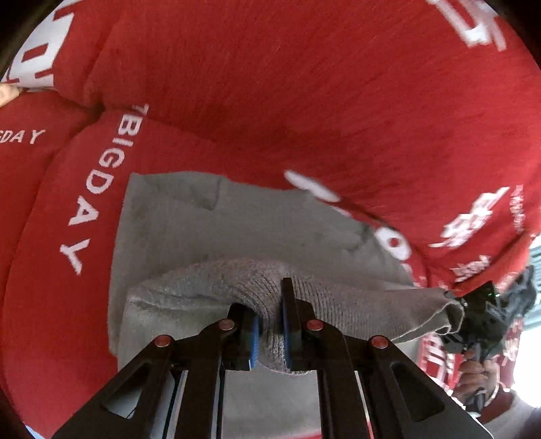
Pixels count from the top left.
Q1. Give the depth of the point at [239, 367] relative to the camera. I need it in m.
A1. ~0.064 metres

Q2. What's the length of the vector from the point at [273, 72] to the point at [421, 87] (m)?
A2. ~0.138 metres

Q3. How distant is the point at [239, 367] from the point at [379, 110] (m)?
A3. ~0.211 metres

